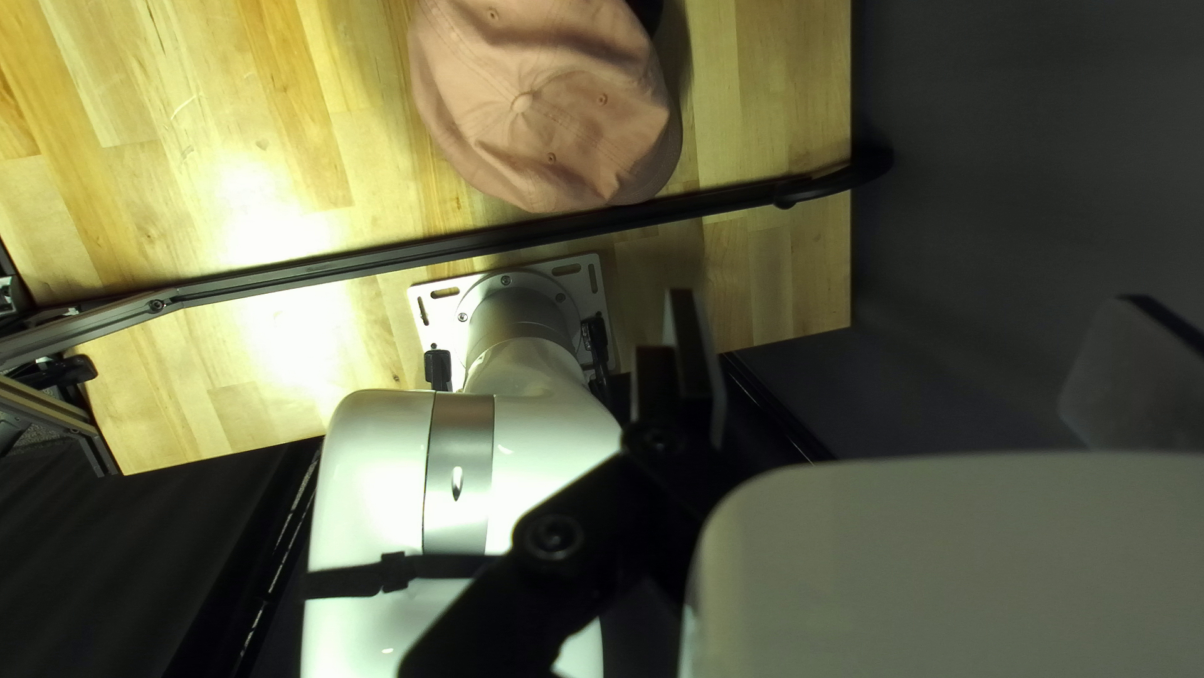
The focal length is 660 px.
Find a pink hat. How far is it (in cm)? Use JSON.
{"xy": [546, 94], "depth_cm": 45.8}
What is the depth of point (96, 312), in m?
0.55
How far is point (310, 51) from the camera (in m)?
0.56
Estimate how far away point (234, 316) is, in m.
0.63
